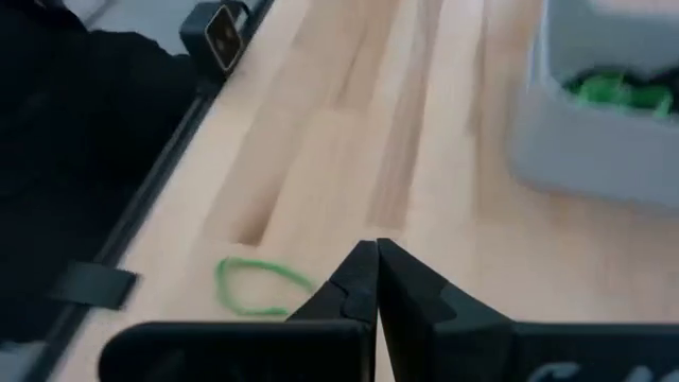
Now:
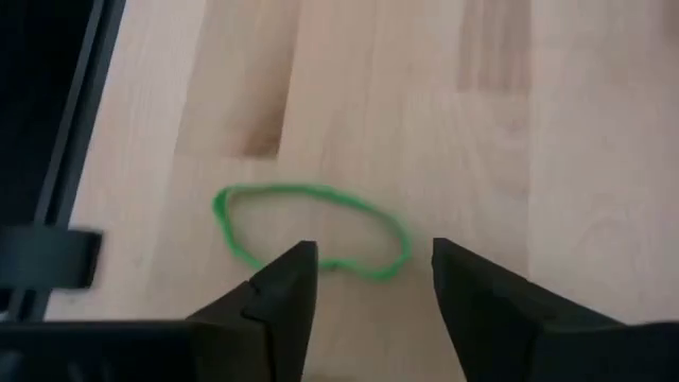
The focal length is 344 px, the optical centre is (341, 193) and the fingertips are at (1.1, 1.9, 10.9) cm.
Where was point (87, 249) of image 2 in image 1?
[126, 284]
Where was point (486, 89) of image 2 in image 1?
[381, 224]
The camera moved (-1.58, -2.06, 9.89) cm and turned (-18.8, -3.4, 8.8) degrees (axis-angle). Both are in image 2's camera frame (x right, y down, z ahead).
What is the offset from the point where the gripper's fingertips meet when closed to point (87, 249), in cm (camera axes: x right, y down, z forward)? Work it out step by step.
Match in image 1: (126, 284)
Lens distortion: small
With the camera's turn undone = (126, 284) rotated by (18.8, 3.4, -8.8) degrees = (169, 196)
Disparity in x = 169 − 87 = 82 px
Pixels from centre = 169 − 341 = -172 px
Depth = (focal length × move right − pixels from centre × move ahead) ÷ disparity = (344 × (-1.58) − (-172) × 9.89) ÷ 82 = (-543.52 − (-1701.08)) ÷ 82 = 1157.56 ÷ 82 = 14.1 cm
Right of the camera = (x − centre x) × depth ÷ focal length = (87 − 341) × 14.1 ÷ 344 = -10.4 cm
Down from the camera = (y − centre y) × depth ÷ focal length = (249 − 193) × 14.1 ÷ 344 = 2.3 cm
Offset = (right, down, depth) − fingertips = (-10.4, 2.3, 14.1) − (1.1, 1.9, 10.9) = (-11.5, 0.4, 3.2) cm
Between the fingers? no
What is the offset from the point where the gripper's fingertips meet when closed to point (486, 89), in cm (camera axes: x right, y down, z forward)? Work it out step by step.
Match in image 1: (381, 224)
Lens distortion: small
With the camera's turn undone = (381, 224) rotated by (18.8, 3.4, -8.8) degrees = (399, 101)
Disparity in x = 399 − 486 = -87 px
Pixels from centre = 399 − 341 = 58 px
Depth = (focal length × move right − pixels from centre × move ahead) ÷ disparity = (344 × (-1.58) − 58 × 9.89) ÷ (-87) = (-543.52 − 573.62) ÷ (-87) = -1117.14 ÷ (-87) = 12.8 cm
Right of the camera = (x − centre x) × depth ÷ focal length = (486 − 341) × 12.8 ÷ 344 = 5.4 cm
Down from the camera = (y − centre y) × depth ÷ focal length = (89 − 193) × 12.8 ÷ 344 = -3.9 cm
Offset = (right, down, depth) − fingertips = (5.4, -3.9, 12.8) − (1.1, 1.9, 10.9) = (4.3, -5.8, 1.9) cm
Between the fingers? no
